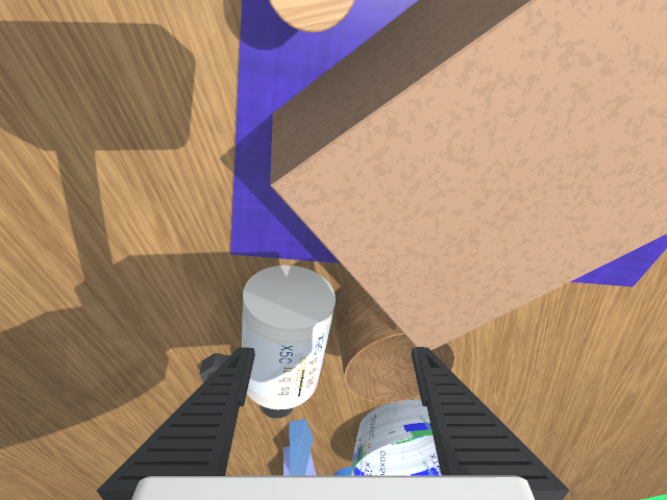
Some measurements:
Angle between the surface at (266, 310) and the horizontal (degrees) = 90
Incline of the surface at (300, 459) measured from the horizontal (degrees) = 73
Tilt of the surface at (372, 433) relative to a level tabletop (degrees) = 70
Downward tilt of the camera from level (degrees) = 53
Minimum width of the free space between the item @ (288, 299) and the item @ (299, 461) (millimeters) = 83
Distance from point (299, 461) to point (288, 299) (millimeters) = 220
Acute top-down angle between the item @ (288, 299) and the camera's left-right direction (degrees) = 81
